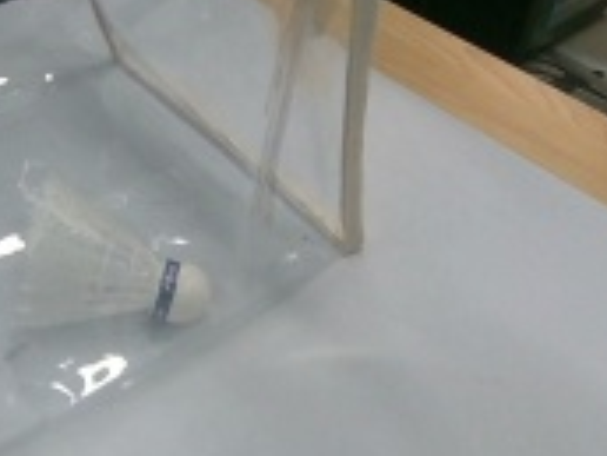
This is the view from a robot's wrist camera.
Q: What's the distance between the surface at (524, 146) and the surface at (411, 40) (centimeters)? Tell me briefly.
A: Between the surface at (524, 146) and the surface at (411, 40), the distance is 12.2 cm.
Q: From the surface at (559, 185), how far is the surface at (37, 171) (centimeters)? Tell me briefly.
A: Straight-line distance, the surface at (559, 185) to the surface at (37, 171): 27.2 cm.
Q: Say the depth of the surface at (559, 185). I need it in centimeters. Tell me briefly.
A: In camera coordinates, the surface at (559, 185) has a depth of 41.4 cm.
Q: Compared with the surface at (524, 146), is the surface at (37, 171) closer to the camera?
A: Yes.
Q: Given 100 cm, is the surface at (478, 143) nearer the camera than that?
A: Yes.
